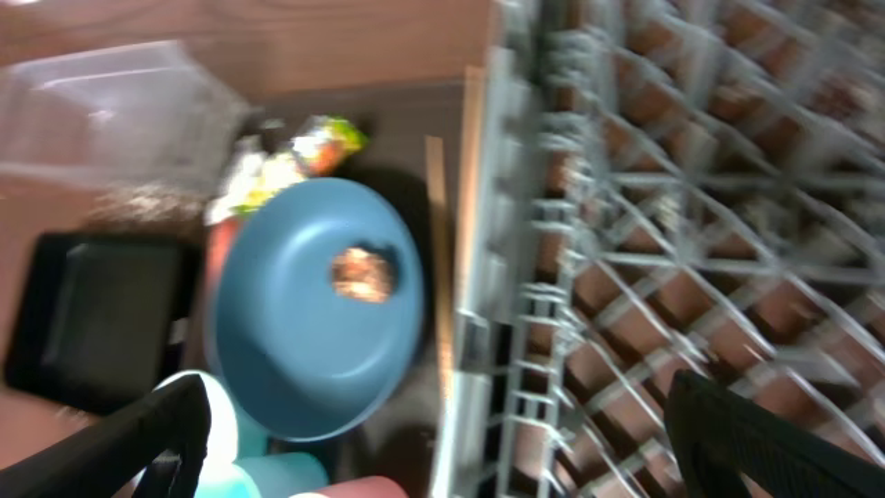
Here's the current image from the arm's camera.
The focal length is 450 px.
Prompt: Which way is the blue plate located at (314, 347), left or right of the gripper jaws?
Response: left

Prompt: How far away from the viewer does the blue plate sit?
Response: ~39.0 centimetres

